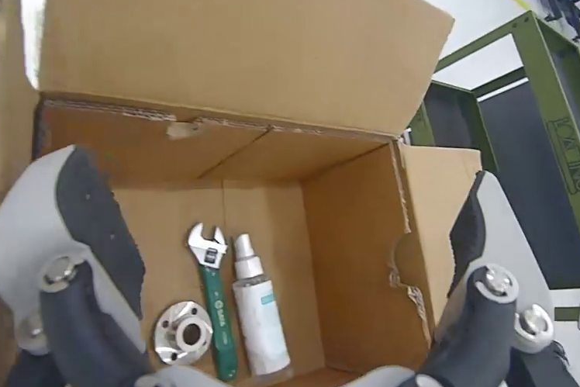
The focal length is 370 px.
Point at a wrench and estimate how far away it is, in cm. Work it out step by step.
Pixel: (213, 298)
Endpoints: (202, 224), (237, 376)
Size in the image = sqrt((237 - 202)**2 + (376 - 224)**2) = 156 px
Physical size ~ 15.1 cm
Distance from the camera = focal length * physical size / size in the image = 370 * 15.1 / 156 = 35.8 cm
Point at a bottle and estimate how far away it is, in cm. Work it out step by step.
Pixel: (257, 314)
Endpoints: (239, 235), (272, 373)
Size in the image = sqrt((272 - 239)**2 + (373 - 235)**2) = 142 px
Physical size ~ 13.3 cm
Distance from the camera = focal length * physical size / size in the image = 370 * 13.3 / 142 = 34.7 cm
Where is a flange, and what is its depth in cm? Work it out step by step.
Pixel: (180, 335)
Endpoints: (153, 333), (212, 333)
Size in the image = 212 - 153 = 59 px
Physical size ~ 5.3 cm
Distance from the camera = focal length * physical size / size in the image = 370 * 5.3 / 59 = 33.2 cm
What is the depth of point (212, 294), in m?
0.361
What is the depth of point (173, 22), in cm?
21.0
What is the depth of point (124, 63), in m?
0.209
